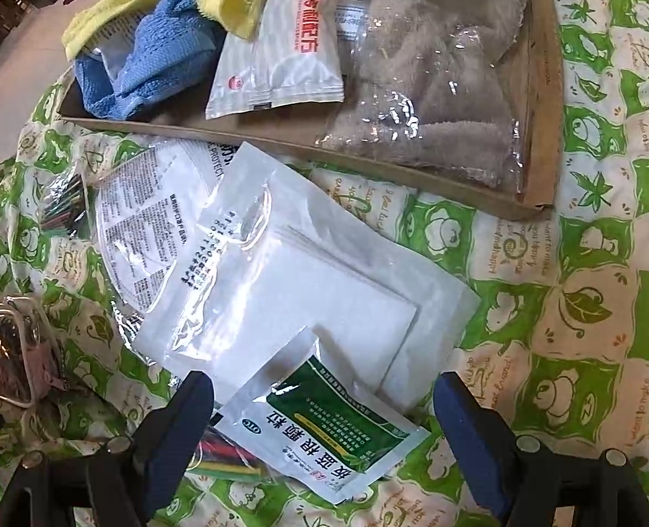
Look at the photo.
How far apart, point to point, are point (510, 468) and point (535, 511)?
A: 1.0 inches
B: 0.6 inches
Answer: B
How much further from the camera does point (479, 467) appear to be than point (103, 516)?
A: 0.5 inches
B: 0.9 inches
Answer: B
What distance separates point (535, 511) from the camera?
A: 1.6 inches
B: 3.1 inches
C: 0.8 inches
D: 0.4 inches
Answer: A
